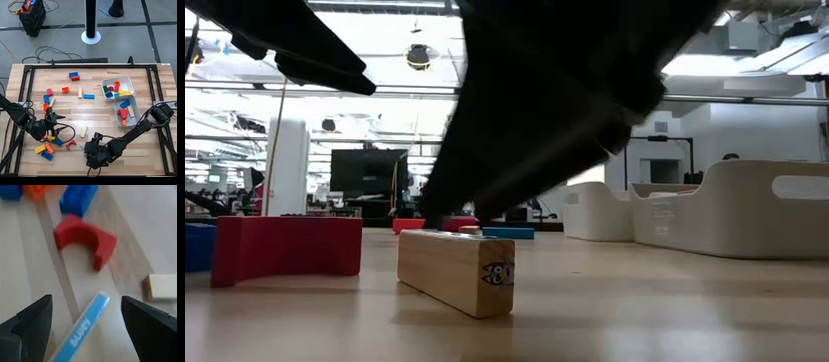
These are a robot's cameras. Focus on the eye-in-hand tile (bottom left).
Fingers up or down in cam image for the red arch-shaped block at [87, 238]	up
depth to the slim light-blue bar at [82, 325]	4.9 inches
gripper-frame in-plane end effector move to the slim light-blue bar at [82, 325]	left 0.1 inches, then down 1.0 inches
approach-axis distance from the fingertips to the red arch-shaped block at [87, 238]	3.1 inches
